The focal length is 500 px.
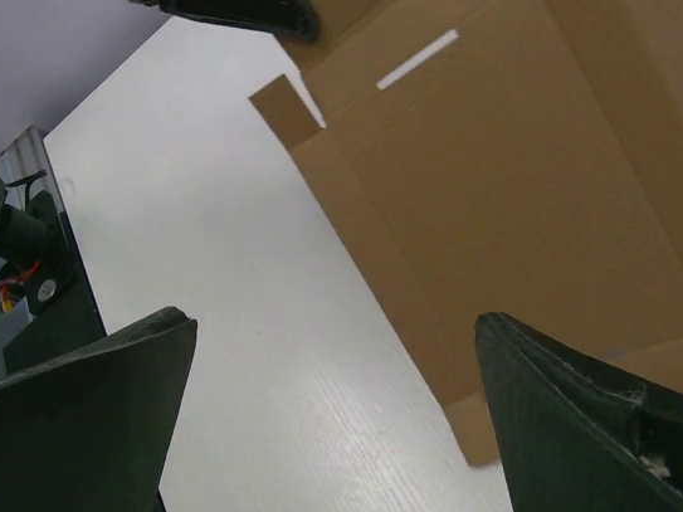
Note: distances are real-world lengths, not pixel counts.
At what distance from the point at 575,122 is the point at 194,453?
37.2cm

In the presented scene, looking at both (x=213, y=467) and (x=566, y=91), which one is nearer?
(x=566, y=91)

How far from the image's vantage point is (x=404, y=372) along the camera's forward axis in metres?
0.36

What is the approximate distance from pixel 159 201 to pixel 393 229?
38.0 cm

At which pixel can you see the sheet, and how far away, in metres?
(508, 174), 0.256 metres

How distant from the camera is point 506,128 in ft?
0.82

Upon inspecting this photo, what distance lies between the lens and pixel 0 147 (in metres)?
0.81

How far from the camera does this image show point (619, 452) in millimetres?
73

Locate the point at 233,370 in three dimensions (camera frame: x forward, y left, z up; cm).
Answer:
(42.7, 9.4, -9.9)

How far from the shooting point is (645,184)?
0.770 ft

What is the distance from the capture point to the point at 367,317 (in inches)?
15.49

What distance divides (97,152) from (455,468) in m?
0.62

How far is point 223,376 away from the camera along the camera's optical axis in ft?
1.41

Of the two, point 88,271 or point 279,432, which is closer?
point 279,432

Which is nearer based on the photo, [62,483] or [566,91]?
[62,483]

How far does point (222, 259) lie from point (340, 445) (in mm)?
222

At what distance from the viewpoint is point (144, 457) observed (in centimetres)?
11.3

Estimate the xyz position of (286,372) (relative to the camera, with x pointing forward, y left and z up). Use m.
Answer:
(0.404, 0.045, -0.096)
